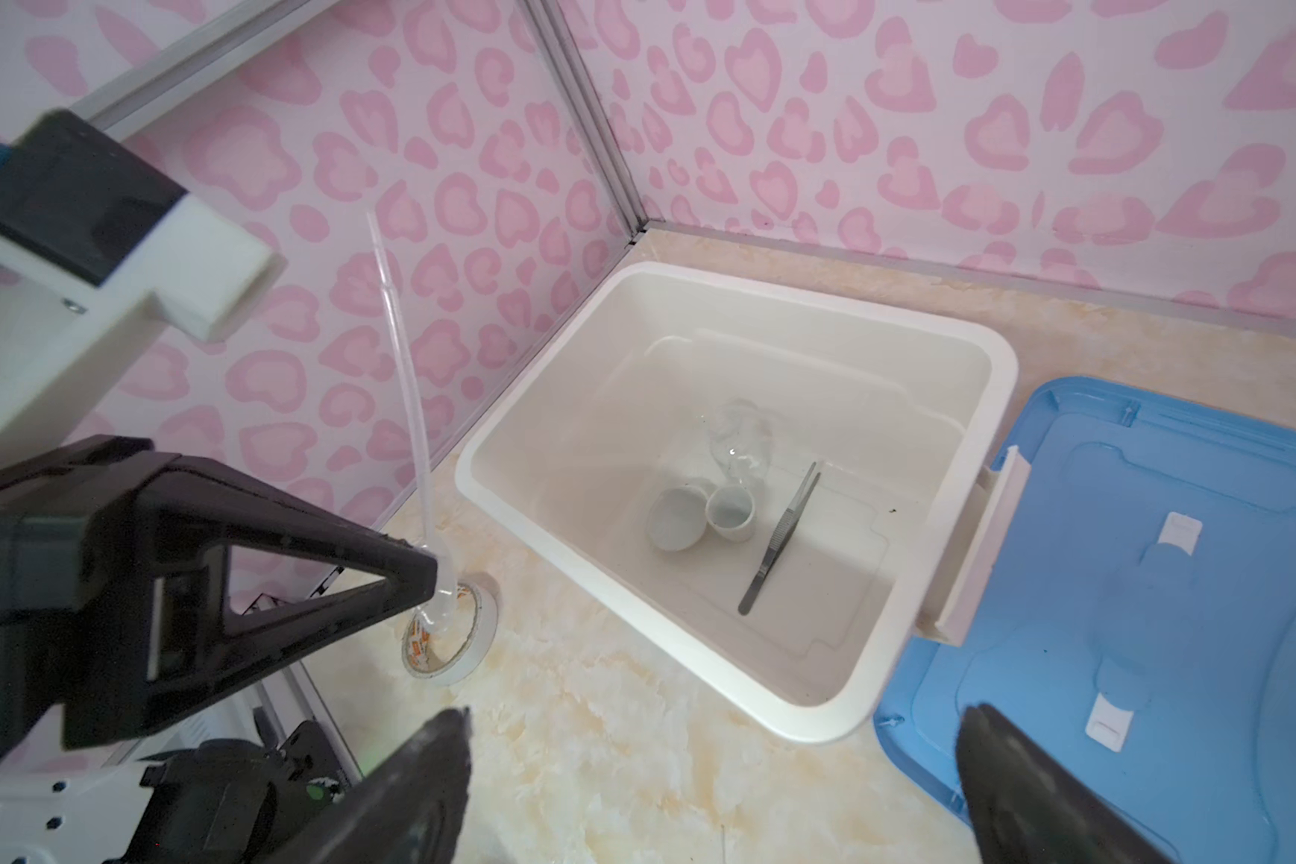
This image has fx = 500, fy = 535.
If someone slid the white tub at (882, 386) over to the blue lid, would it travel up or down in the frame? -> down
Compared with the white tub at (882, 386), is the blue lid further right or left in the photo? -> right
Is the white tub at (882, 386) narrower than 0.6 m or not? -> Yes.
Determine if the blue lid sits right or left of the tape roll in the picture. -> right
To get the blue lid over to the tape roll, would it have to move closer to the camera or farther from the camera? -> farther
